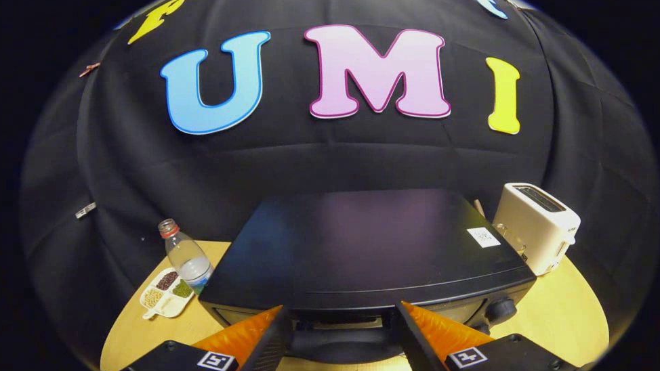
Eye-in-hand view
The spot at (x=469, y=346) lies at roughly 5.6cm from the camera.
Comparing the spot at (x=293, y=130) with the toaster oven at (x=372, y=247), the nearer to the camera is the toaster oven at (x=372, y=247).
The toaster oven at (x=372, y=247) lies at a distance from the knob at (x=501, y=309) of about 15.3cm.
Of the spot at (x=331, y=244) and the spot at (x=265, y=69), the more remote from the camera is the spot at (x=265, y=69).
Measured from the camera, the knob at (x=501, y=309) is 11.8cm away.
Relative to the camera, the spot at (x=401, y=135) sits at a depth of 52.9cm.
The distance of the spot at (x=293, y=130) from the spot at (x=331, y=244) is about 39.4cm.
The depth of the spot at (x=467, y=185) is 57.3cm.
